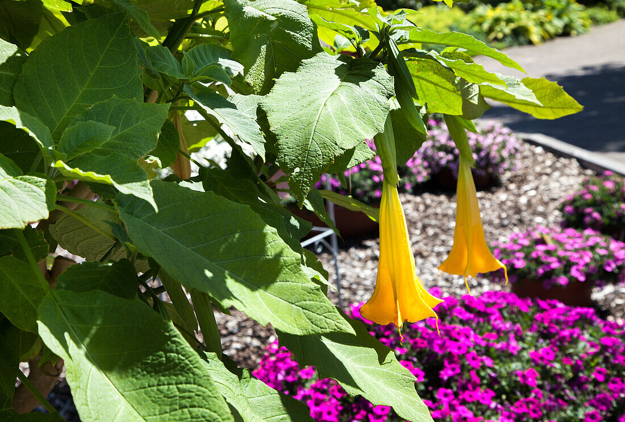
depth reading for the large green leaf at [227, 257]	87.9 centimeters
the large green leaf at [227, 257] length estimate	27.0 centimeters
